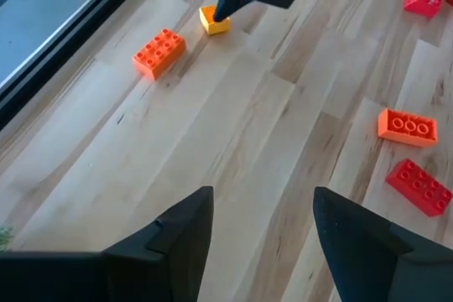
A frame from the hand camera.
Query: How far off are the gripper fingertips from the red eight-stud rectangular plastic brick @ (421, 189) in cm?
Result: approximately 27.4 centimeters
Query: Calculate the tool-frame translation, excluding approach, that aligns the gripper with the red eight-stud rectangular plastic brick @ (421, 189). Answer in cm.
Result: right: 19.1 centimeters, down: 8.7 centimeters
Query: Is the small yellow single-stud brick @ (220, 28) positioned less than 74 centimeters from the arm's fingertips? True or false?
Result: true
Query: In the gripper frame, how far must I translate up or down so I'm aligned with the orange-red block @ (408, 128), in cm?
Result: down: 2.8 centimeters
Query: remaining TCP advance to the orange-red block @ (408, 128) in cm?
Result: approximately 22.2 centimeters
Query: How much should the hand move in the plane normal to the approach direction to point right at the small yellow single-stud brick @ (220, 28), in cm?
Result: left: 4.3 centimeters, up: 9.0 centimeters
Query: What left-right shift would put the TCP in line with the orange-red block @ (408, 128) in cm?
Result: right: 18.9 centimeters
